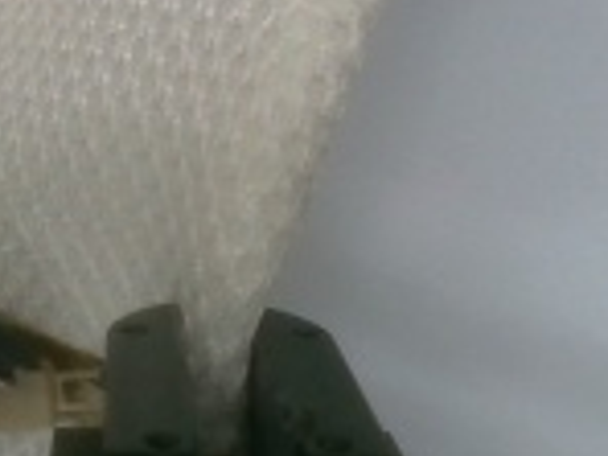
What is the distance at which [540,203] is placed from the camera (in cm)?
17.7

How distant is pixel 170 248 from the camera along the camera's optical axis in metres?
0.12

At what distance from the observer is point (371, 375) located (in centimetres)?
18.2

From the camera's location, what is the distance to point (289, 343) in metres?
0.10

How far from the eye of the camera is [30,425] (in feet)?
0.43

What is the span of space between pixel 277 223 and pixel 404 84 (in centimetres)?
7.4

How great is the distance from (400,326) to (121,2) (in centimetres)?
8.9

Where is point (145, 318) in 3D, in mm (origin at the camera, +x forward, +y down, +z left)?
(110, 11, 20)

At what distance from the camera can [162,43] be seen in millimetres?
117

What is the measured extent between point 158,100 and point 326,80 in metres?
0.03

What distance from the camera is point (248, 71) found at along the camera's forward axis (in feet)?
0.36

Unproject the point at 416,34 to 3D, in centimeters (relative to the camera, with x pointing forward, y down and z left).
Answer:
(17.3, -3.4, -1.9)

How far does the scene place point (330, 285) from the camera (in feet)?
0.59

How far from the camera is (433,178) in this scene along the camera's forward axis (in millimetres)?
176

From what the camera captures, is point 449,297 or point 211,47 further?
point 449,297

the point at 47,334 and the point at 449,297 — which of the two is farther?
the point at 449,297

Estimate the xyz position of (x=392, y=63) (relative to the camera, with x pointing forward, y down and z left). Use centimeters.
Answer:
(17.4, -3.0, -1.5)

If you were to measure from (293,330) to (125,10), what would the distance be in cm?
4.8

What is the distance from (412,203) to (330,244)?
0.056ft

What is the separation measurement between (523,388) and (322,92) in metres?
0.10
